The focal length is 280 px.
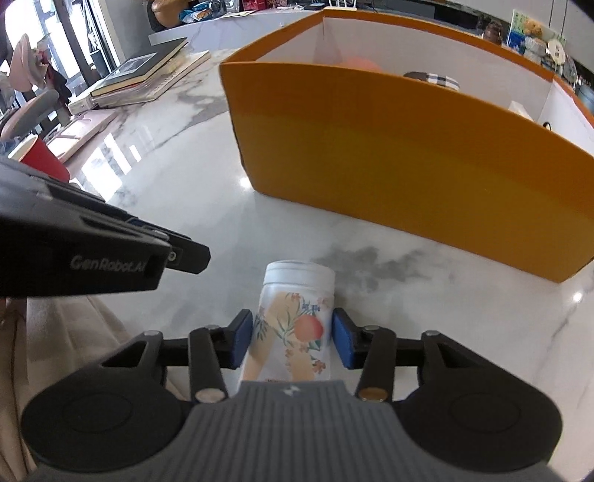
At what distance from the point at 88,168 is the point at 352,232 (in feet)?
1.19

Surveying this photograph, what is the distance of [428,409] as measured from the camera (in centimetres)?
4.9

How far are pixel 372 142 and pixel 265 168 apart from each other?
8.7cm

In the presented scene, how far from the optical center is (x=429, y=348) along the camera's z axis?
7.8cm

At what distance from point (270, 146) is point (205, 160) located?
4.59 inches

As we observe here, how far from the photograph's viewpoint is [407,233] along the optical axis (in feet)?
0.66

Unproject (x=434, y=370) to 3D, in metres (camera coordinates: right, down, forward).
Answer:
(0.039, 0.034, 0.065)

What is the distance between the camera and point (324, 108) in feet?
0.46

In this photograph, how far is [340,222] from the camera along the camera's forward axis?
212mm

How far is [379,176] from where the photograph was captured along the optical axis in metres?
0.17

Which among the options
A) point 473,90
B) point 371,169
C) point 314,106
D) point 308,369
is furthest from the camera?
point 473,90

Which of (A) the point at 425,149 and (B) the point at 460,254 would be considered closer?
(A) the point at 425,149

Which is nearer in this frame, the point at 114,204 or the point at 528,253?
the point at 528,253

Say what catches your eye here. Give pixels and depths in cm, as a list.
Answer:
- jar [293,326]: 12.9 cm

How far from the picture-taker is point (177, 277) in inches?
7.83

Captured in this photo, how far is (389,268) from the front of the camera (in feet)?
0.62

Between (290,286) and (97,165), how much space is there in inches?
13.48

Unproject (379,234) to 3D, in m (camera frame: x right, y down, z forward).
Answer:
(0.065, -0.011, 0.203)
